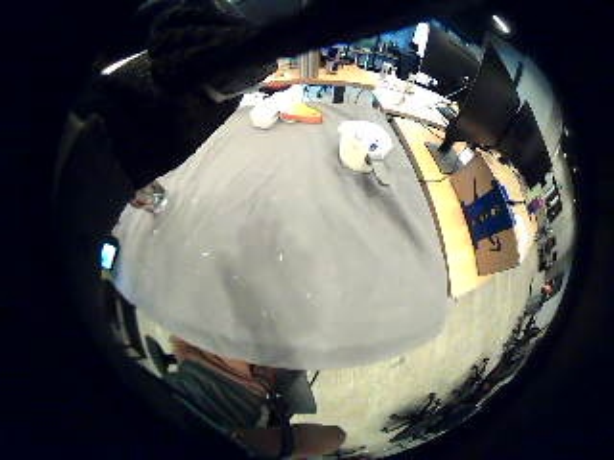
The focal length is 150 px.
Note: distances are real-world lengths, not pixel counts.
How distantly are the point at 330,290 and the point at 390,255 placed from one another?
119 mm

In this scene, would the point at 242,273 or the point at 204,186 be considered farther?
the point at 204,186

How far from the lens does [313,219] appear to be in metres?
0.26

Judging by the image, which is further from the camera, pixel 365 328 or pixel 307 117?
pixel 307 117

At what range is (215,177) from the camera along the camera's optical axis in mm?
304

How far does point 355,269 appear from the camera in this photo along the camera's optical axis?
0.22 metres

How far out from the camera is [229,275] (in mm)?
207

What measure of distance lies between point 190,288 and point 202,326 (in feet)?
0.23

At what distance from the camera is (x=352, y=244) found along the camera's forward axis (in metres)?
0.24

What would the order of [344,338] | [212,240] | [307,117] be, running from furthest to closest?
1. [307,117]
2. [212,240]
3. [344,338]

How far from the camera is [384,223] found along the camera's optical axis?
264mm

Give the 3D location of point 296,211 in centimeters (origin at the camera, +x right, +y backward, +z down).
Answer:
(-2.5, -26.8, 0.4)

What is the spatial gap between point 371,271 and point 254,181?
28.1 centimetres

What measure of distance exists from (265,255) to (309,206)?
0.386ft

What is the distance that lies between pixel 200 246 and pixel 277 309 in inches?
6.94

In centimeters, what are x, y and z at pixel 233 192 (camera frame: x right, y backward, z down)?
(-15.9, -28.4, -3.5)

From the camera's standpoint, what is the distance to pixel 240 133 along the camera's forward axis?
1.250 ft

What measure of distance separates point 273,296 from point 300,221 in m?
0.13

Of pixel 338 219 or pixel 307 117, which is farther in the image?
pixel 307 117

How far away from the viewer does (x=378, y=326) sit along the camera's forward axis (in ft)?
0.58

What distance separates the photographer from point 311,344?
0.17 m

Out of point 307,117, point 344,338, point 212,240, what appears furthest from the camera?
point 307,117

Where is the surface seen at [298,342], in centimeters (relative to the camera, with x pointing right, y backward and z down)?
(-1.7, -16.7, 19.2)
